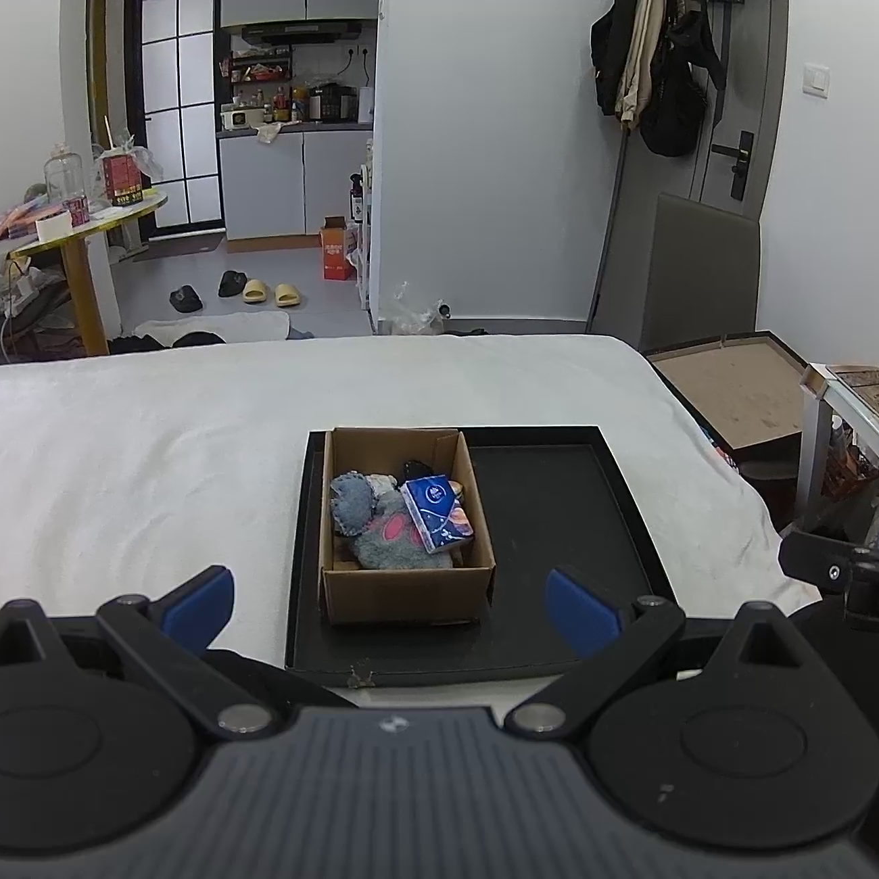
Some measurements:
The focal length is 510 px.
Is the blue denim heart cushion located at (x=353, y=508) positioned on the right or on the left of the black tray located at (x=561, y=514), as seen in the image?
left
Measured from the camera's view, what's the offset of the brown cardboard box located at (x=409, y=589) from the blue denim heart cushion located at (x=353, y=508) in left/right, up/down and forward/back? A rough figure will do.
right by 53mm, down by 63mm and back by 68mm
